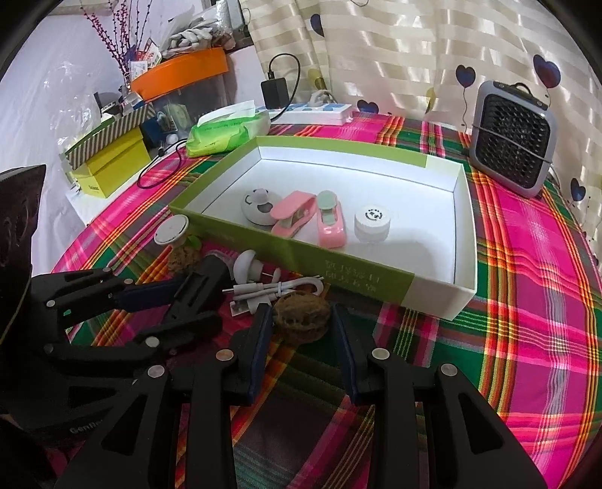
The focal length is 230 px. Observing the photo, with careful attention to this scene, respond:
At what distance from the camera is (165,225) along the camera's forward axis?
0.566 ft

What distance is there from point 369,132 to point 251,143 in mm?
195

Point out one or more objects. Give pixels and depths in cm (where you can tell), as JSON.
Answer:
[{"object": "grey mini fan", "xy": [512, 139]}, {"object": "plaid cloth", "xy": [527, 301]}, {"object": "white cap", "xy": [373, 222], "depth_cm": 15.9}]

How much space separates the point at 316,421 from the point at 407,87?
506 millimetres

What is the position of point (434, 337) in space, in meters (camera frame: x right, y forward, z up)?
(0.081, 0.116, -0.051)

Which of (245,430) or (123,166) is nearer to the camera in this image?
(245,430)

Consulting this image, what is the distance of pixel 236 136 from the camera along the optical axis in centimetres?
30.6

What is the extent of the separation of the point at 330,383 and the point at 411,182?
203mm

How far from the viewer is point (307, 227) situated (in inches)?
7.43

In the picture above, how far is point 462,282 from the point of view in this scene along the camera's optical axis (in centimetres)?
11.8

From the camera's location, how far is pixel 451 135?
32.1cm

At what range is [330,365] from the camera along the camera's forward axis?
0.12 metres

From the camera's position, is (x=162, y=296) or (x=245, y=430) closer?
(x=245, y=430)

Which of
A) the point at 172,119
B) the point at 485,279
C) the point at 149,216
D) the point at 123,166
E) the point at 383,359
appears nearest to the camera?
the point at 383,359

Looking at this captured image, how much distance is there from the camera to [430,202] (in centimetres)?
19.2

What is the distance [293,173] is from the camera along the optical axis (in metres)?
0.25

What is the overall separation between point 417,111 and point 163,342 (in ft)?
1.70

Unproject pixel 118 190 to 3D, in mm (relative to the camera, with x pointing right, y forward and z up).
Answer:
(-375, 358, 127)
